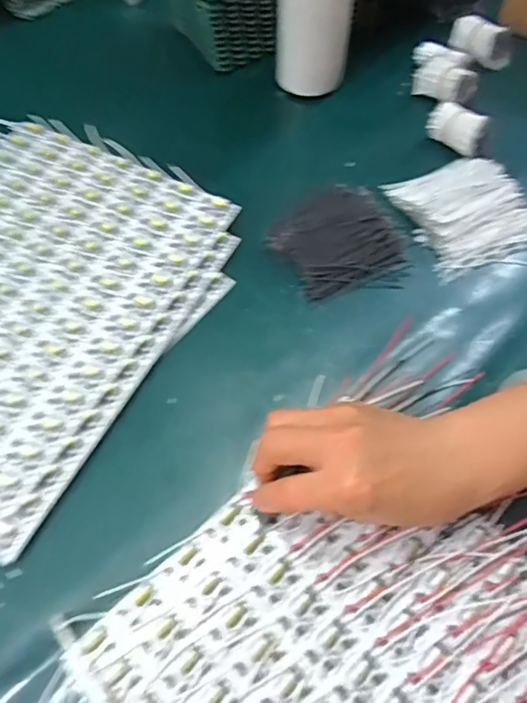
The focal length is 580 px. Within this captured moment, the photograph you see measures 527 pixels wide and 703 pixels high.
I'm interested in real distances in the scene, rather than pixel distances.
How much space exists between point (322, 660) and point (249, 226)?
324 millimetres

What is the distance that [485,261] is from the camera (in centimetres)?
47.7

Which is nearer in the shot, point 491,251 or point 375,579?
point 375,579

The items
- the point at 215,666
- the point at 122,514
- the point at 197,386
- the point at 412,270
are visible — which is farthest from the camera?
the point at 412,270

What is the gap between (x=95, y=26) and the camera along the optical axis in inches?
26.72

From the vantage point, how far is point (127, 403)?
1.400 feet

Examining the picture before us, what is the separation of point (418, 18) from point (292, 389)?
45.0 cm

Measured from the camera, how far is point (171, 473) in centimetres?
40.6

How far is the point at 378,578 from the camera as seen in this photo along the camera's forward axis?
37.4 centimetres

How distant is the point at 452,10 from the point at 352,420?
50.5 cm

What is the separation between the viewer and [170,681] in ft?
1.15

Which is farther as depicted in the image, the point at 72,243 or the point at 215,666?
the point at 72,243

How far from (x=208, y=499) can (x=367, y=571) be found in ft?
0.36

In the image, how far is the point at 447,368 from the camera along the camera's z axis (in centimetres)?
43.4

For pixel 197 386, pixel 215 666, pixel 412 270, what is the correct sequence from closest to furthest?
pixel 215 666 < pixel 197 386 < pixel 412 270

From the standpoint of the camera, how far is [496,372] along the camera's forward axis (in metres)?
0.43

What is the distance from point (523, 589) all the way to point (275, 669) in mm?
154

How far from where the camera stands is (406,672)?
1.155 feet

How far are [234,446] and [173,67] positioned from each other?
509mm

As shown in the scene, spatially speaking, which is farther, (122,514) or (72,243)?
(72,243)

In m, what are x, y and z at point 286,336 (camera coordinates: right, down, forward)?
(0.016, -0.014, 0.453)

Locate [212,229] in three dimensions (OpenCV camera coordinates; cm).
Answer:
(-4.4, -10.5, 47.5)

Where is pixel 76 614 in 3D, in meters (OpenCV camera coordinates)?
(-0.115, 0.157, 0.361)
